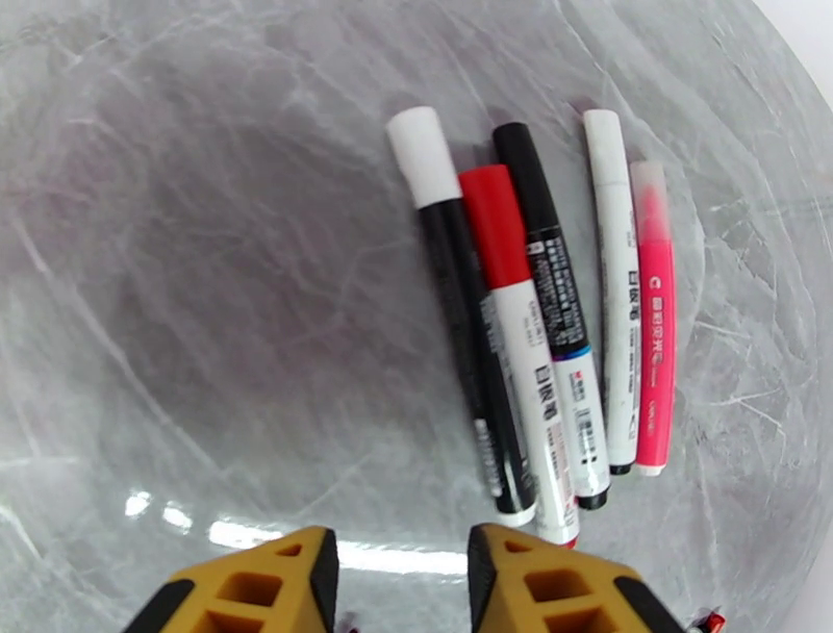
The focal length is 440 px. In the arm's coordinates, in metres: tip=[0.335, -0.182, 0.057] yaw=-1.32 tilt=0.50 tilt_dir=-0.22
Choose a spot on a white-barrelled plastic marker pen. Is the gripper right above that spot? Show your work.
White-barrelled plastic marker pen: pixel (608, 163)
Going straight down, the gripper lands at: (375, 468)
Offset right in the image ≈ 0.086 m
Offset up in the image ≈ 0.108 m
Image right, in the arm's axes = (cos(yaw), sin(yaw)) = (cos(-1.32), sin(-1.32)) = (0.248, -0.969)
Image up, in the arm's axes = (-sin(yaw), cos(yaw)) = (0.969, 0.248)
Move = offset right · image right + offset up · image up = 0.086 · (0.248, -0.969) + 0.108 · (0.969, 0.248) = (0.126, -0.057) m
Target = tip + move = (0.335, -0.182) + (0.126, -0.057) = (0.461, -0.239) m
Distance to move = √(0.126² + (-0.057)²) = 0.138 m
Lined up (within 0.02 m)? 0.138 ≥ 0.02, so no
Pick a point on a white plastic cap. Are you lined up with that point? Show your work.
White plastic cap: pixel (414, 130)
Going straight down, the gripper lands at: (375, 468)
Offset right in the image ≈ 0.009 m
Offset up in the image ≈ 0.107 m
Image right, in the arm's axes = (cos(yaw), sin(yaw)) = (cos(-1.32), sin(-1.32)) = (0.248, -0.969)
Image up, in the arm's axes = (-sin(yaw), cos(yaw)) = (0.969, 0.248)
Move = offset right · image right + offset up · image up = 0.009 · (0.248, -0.969) + 0.107 · (0.969, 0.248) = (0.106, 0.018) m
Target = tip + move = (0.335, -0.182) + (0.106, 0.018) = (0.441, -0.164) m
Distance to move = √(0.106² + 0.018²) = 0.108 m
Lined up (within 0.02 m)? 0.108 ≥ 0.02, so no
